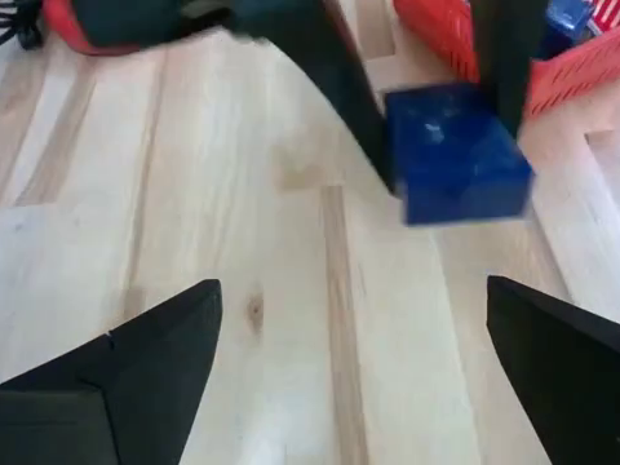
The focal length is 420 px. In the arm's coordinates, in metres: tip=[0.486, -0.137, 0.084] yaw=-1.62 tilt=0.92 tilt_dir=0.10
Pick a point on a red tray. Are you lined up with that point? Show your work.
Red tray: pixel (584, 65)
Spot straight below the gripper: (385, 375)
Error right in the image ≈ 0.107 m
Error up in the image ≈ 0.129 m
Image right, in the arm's axes = (cos(yaw), sin(yaw)) = (cos(-1.62), sin(-1.62)) = (-0.049, -0.999)
Image up, in the arm's axes = (-sin(yaw), cos(yaw)) = (0.999, -0.049)
Move = error right × image right + error up × image up = 0.107 × (-0.049, -0.999) + 0.129 × (0.999, -0.049) = (0.124, -0.113) m
Target = tip + move = (0.486, -0.137) + (0.124, -0.113) = (0.610, -0.250) m
Length of the move = √(0.124² + (-0.113)²) = 0.168 m
Lined up (within 0.02 m)? 0.168 ≥ 0.02, so no
